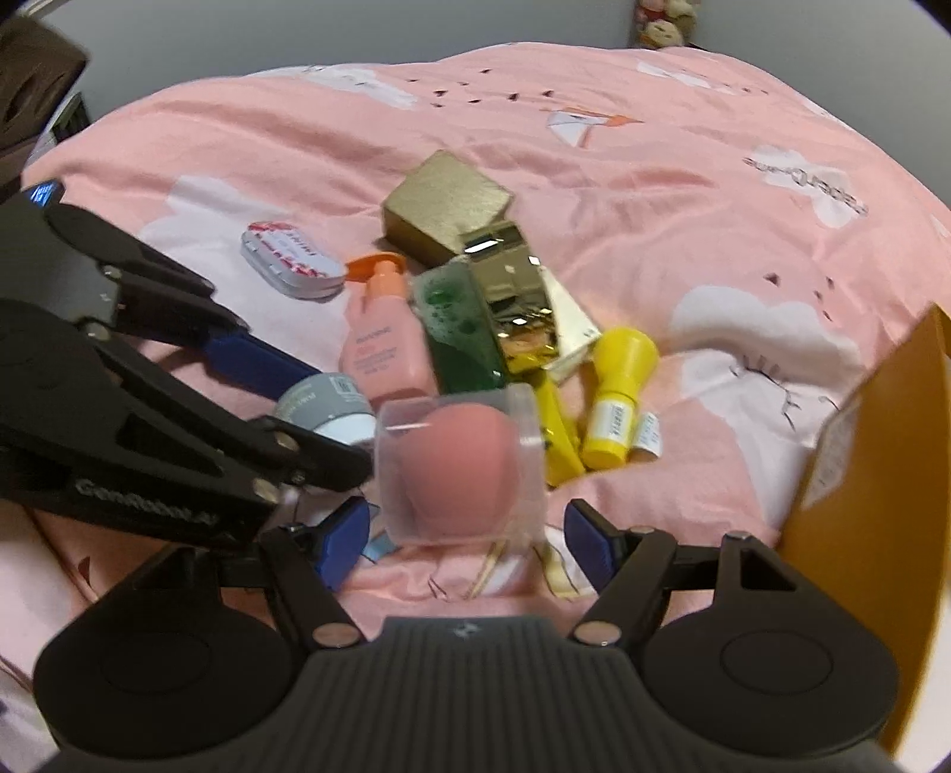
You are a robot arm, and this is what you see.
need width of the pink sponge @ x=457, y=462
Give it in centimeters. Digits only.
3.3

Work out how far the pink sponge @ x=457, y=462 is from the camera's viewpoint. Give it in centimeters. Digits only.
12.4

